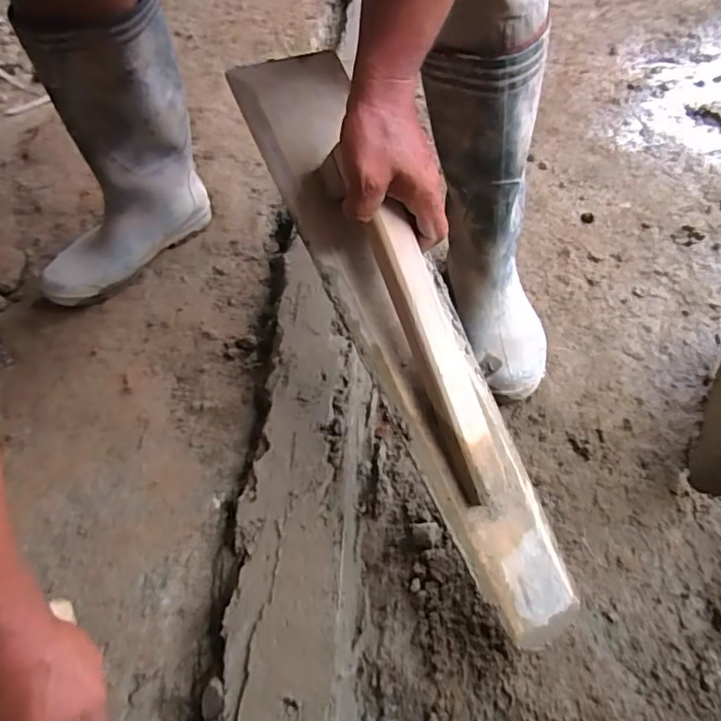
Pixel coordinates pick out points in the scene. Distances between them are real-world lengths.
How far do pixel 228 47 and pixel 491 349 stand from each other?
1016mm

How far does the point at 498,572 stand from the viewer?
46.9 centimetres

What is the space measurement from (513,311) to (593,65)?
0.72 m

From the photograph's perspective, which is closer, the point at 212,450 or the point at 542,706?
the point at 542,706

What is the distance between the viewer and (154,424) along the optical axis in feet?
2.16

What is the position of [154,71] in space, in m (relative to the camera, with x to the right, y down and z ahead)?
(-0.244, -0.343, 0.630)

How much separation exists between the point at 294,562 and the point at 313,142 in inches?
15.90

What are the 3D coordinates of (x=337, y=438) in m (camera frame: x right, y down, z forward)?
(-0.026, 0.089, 0.600)

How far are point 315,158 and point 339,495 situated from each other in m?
0.34

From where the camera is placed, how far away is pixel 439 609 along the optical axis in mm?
542

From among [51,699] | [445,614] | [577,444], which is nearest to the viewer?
[51,699]

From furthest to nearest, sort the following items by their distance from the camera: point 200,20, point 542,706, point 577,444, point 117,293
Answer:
1. point 200,20
2. point 117,293
3. point 577,444
4. point 542,706

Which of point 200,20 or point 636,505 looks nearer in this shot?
point 636,505

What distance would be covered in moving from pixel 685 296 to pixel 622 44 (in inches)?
26.65

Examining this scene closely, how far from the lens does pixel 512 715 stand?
478 millimetres

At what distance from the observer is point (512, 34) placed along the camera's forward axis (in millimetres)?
447

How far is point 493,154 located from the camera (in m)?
0.52

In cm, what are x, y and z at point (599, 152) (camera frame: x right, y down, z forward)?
(41.3, -36.0, 91.5)

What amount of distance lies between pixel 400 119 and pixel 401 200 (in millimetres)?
58

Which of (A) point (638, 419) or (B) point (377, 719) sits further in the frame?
(A) point (638, 419)

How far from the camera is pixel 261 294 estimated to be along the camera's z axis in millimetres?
790

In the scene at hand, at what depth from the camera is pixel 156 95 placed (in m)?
0.65

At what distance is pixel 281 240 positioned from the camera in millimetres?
866
